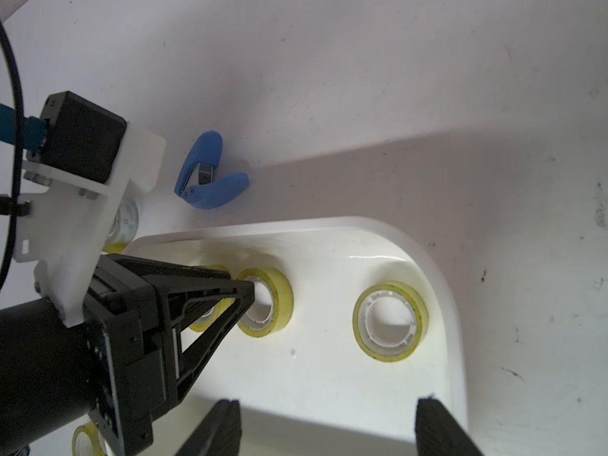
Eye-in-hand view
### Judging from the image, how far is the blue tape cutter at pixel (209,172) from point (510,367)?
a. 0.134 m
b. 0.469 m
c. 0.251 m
c

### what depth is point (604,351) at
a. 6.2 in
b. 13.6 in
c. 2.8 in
a

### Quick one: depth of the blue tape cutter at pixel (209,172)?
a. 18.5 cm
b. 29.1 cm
b

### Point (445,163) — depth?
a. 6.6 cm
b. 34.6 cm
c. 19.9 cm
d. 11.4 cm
c

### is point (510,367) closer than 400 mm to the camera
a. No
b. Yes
b

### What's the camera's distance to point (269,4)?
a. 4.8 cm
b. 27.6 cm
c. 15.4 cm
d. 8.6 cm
b

